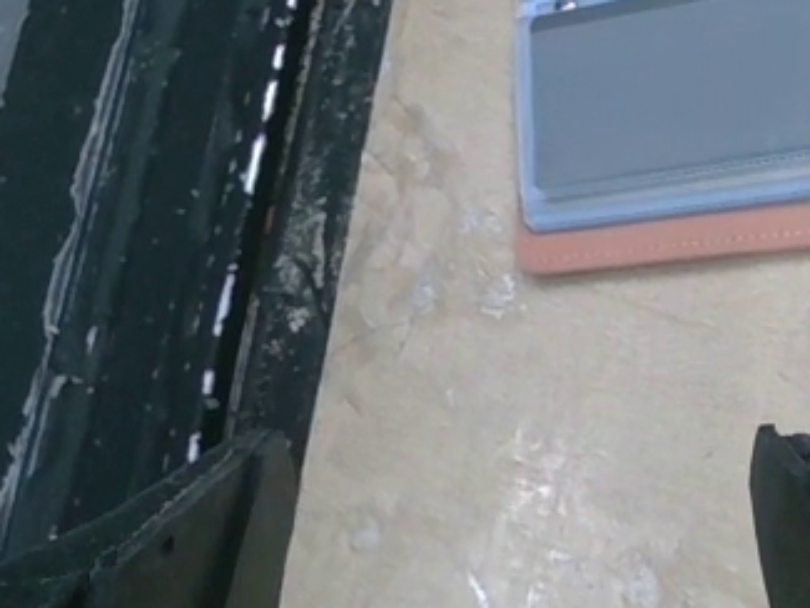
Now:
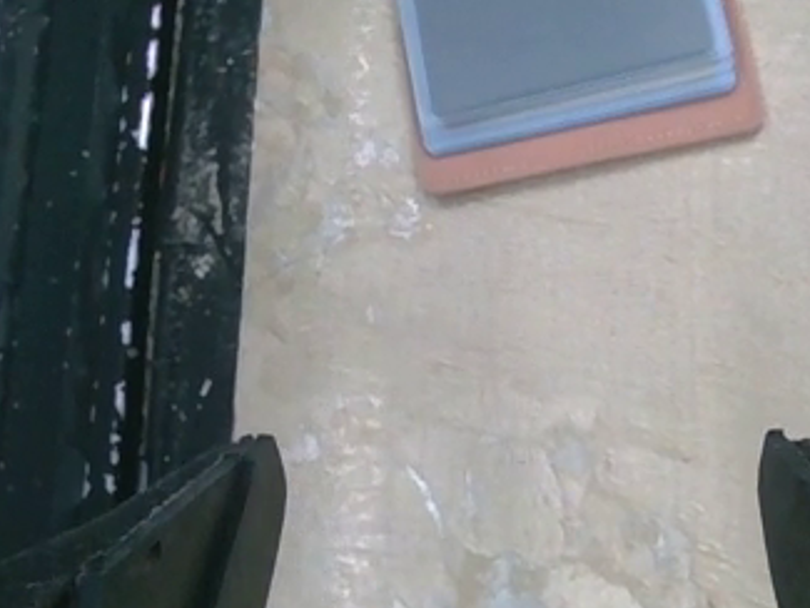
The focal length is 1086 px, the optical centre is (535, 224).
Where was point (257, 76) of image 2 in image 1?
[370, 126]
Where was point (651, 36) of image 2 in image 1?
[788, 117]
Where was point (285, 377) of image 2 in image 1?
[355, 452]
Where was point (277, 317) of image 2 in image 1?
[356, 386]
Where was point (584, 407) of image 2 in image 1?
[667, 535]
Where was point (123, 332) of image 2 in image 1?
[205, 381]
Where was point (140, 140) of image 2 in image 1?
[248, 184]
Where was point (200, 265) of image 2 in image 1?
[296, 318]
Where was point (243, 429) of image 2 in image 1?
[307, 502]
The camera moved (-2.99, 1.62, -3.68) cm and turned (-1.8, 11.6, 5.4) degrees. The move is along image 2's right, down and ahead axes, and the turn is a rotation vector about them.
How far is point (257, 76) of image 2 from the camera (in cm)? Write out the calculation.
Same point in image 1: (370, 126)
Lens distortion: small
Corrected for the turn = (370, 126) rotated by (1.8, -11.6, -5.4) degrees = (123, 113)
Shift in x = 123 - 257 = -134 px
Pixels from centre = 123 - 535 = -412 px
Depth = (focal length * move right - pixels from centre * move ahead) / shift = (1086 * (-2.99) - (-412) * (-3.68)) / (-134) = (-3247.14 - 1516.16) / (-134) = -4763.3 / (-134) = 35.5 cm
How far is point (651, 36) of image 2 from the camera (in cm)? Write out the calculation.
Same point in image 1: (788, 117)
Lens distortion: small
Corrected for the turn = (788, 117) rotated by (1.8, -11.6, -5.4) degrees = (552, 73)
Shift in x = 552 - 651 = -99 px
Pixels from centre = 552 - 535 = 17 px
Depth = (focal length * move right - pixels from centre * move ahead) / shift = (1086 * (-2.99) - 17 * (-3.68)) / (-99) = (-3247.14 - (-62.56)) / (-99) = -3184.58 / (-99) = 32.2 cm
